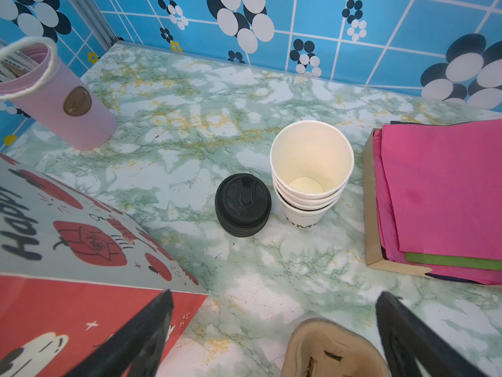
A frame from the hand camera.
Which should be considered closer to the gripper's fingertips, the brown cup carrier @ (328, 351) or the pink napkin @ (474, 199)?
The brown cup carrier.
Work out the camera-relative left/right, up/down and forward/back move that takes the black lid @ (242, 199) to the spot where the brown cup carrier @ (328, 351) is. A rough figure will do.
Right by 0.11 m, down by 0.17 m, back by 0.06 m.
